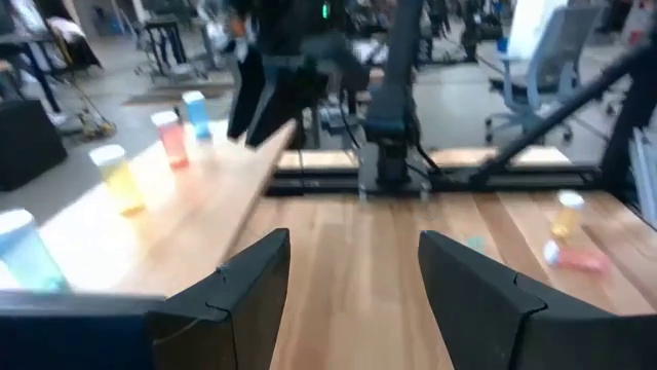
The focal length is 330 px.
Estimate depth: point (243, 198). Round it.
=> 33 cm.
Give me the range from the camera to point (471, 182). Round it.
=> 57 cm.
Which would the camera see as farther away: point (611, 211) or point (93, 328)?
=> Point (611, 211).
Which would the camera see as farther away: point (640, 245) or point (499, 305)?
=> Point (640, 245).
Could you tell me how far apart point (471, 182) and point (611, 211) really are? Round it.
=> 21 cm.
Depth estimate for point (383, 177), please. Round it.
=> 58 cm.
